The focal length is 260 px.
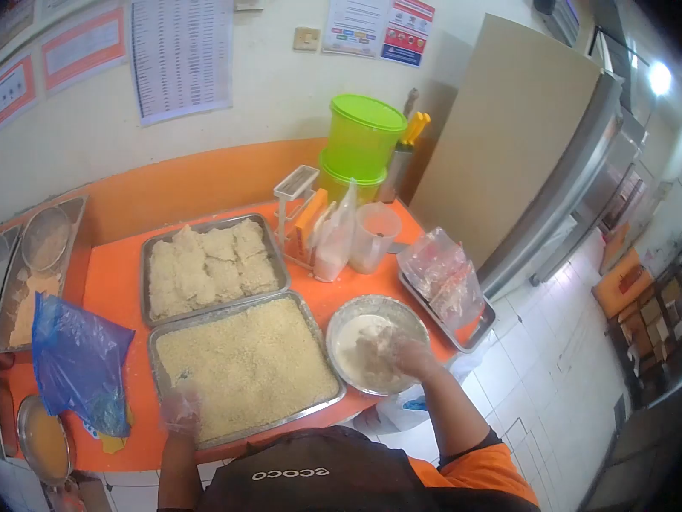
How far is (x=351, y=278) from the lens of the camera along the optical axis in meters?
0.710

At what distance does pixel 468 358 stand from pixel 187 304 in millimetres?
874

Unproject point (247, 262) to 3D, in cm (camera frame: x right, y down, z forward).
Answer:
(-22.8, 1.6, 61.3)

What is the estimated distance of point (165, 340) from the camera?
473mm

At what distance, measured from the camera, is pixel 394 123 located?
60.9cm

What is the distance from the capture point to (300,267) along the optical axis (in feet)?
2.307

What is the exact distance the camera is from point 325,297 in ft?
2.193

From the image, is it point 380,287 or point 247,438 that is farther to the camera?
point 380,287

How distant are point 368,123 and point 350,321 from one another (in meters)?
0.475

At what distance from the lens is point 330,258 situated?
0.650 m

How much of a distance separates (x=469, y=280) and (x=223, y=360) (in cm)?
62.2

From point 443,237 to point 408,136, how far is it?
35.7cm

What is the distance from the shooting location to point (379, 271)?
0.728 metres

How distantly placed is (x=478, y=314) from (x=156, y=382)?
81.5cm

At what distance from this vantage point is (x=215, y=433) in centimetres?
37.6

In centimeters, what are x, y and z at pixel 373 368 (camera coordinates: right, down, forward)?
(7.0, 23.2, 50.5)

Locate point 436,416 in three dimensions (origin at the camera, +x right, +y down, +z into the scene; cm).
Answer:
(16.8, 27.1, 36.4)

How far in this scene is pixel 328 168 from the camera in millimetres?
695

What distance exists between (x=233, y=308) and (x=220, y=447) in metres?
0.310
